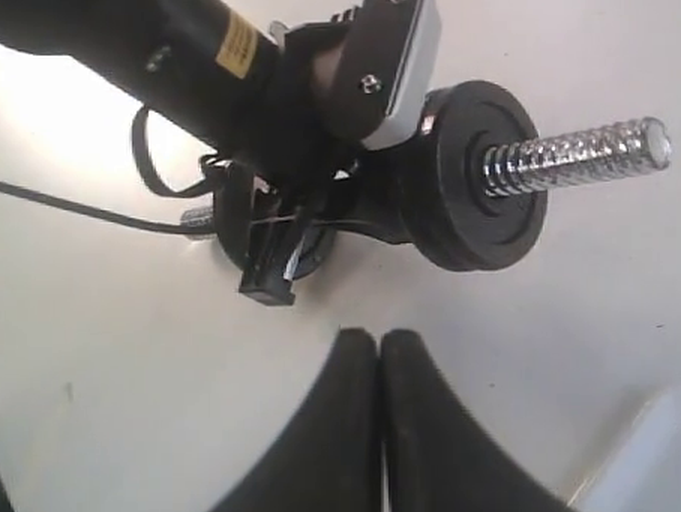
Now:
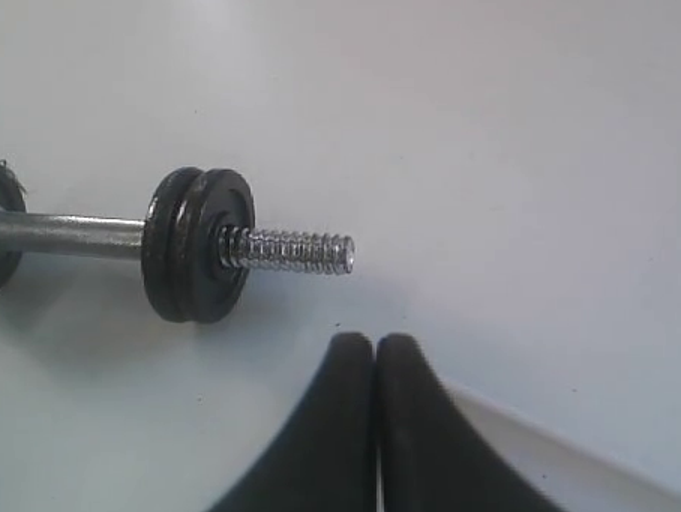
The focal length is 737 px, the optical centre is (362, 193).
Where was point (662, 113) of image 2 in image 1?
out of view
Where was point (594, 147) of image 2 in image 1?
out of view
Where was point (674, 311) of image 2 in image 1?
out of view
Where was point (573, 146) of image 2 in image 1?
out of view
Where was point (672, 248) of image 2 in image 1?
out of view
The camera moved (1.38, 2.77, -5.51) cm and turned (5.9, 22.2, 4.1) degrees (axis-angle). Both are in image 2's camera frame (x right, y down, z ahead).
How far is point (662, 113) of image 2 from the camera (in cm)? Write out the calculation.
Match in image 1: out of view, so can't triangulate
Depth by eye ≈ 53.6 cm
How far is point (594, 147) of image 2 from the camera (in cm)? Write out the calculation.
Match in image 1: out of view, so can't triangulate
Depth by eye ≈ 52.2 cm
